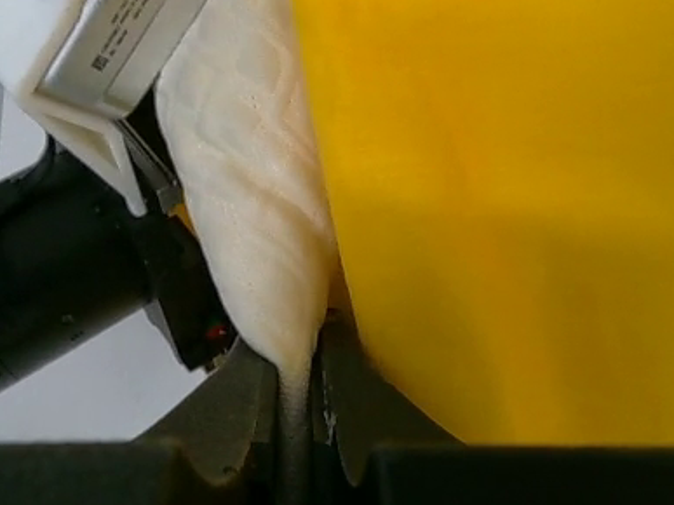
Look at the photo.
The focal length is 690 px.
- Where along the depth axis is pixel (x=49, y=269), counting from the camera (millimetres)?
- Depth: 191 millimetres.
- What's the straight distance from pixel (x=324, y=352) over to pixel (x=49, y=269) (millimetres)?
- It comes to 112 millimetres.
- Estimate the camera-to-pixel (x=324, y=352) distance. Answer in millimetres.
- Looks like 114 millimetres.
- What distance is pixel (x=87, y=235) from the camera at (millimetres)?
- Somewhere near 195 millimetres.
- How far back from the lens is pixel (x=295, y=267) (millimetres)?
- Pixel (x=295, y=267) sits about 122 millimetres away.
